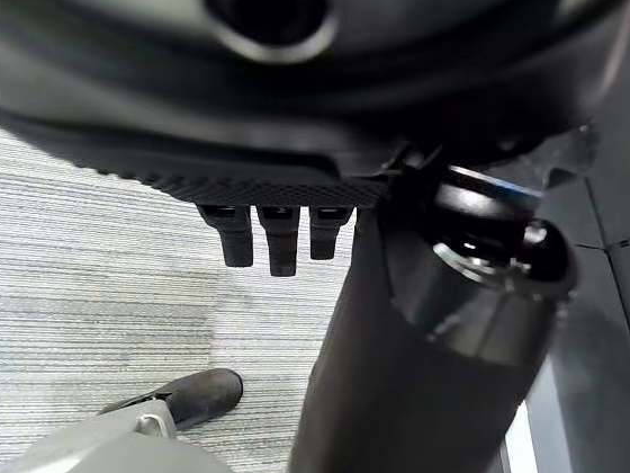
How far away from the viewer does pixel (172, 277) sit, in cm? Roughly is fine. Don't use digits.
Fifty-six centimetres.
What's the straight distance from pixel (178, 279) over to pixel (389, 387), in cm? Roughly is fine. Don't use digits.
Fifty-three centimetres.
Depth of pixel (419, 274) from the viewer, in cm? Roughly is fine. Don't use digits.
Seven centimetres.
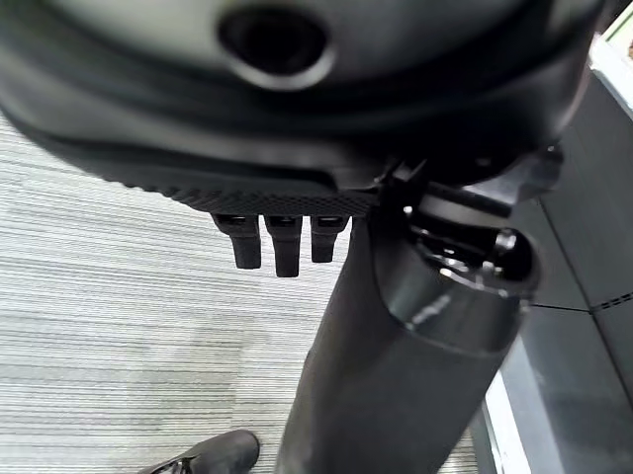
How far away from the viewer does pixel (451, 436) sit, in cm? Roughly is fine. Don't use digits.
Eight centimetres.
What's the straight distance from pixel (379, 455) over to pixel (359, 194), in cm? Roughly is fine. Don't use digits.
Eight centimetres.
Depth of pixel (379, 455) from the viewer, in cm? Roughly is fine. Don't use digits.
Nine centimetres.
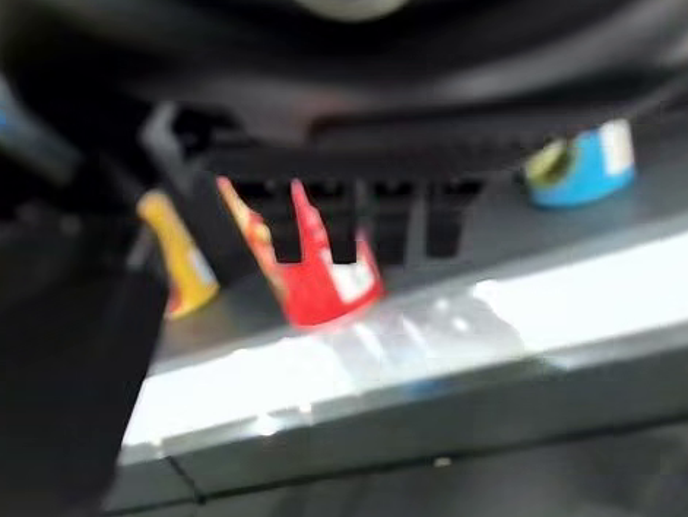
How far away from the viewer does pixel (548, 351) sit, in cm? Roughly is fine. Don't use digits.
Twenty centimetres.
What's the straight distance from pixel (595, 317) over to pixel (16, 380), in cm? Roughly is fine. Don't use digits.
Twenty centimetres.
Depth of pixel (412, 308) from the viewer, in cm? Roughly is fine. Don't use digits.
Twenty-two centimetres.
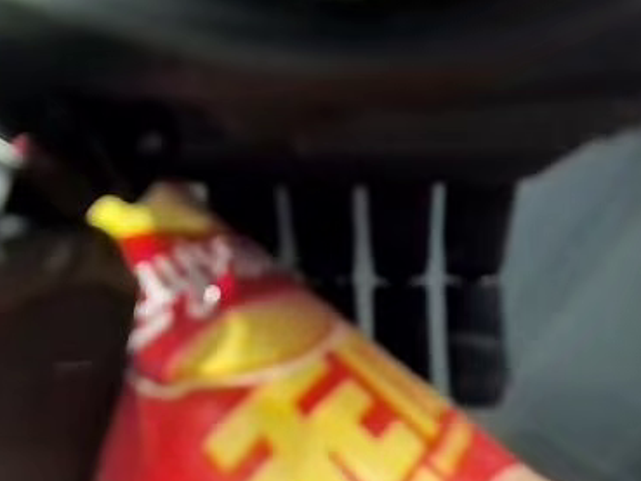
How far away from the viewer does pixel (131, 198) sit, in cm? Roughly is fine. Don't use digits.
Seven centimetres.
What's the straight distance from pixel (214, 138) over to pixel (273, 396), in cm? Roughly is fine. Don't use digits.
Four centimetres.
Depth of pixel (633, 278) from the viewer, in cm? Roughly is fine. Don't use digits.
Thirty-six centimetres.
